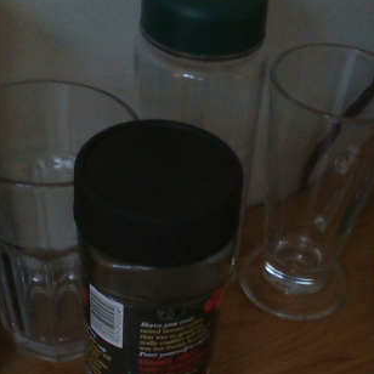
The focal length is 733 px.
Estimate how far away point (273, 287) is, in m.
0.493
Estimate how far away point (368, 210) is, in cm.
57.7
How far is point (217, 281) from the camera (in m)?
0.305
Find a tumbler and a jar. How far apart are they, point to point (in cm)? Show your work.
Tumbler: pixel (40, 223), depth ≈ 34.4 cm
Jar: pixel (145, 339), depth ≈ 31.6 cm
Gap in the image plane ≈ 7.2 cm
Depth gap = 34.4 - 31.6 = 2.8 cm
Straight-line distance = √(gap in the image plane² + depth gap²) = √(7.2² + 2.8²) = 7.7 cm
